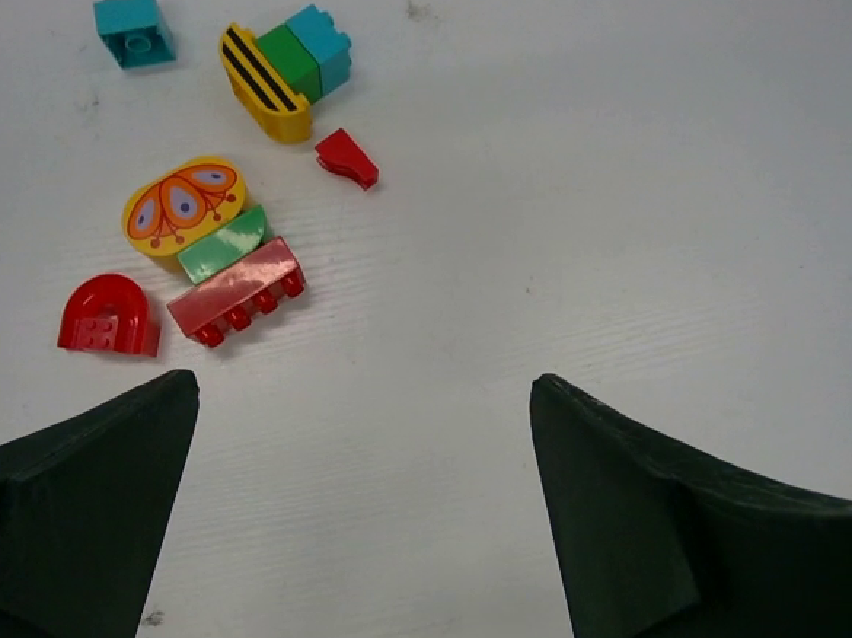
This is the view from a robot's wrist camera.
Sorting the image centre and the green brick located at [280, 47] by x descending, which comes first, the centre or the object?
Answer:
The centre
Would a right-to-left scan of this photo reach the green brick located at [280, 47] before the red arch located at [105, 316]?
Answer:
Yes
